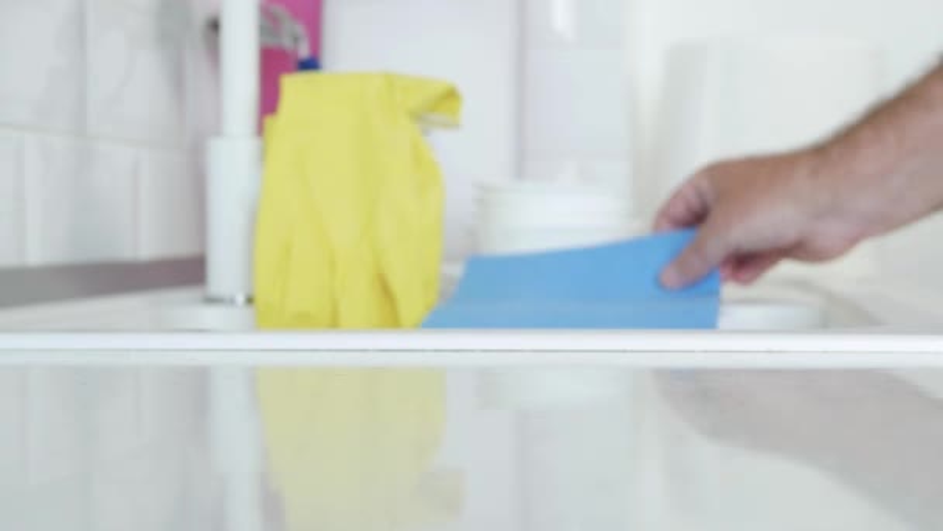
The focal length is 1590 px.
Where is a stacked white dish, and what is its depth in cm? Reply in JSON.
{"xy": [549, 216], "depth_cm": 123.9}
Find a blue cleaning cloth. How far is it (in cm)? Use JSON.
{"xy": [582, 291], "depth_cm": 110.2}
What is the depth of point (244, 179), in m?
1.19
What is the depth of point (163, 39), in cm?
130.3
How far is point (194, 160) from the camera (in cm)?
137.3
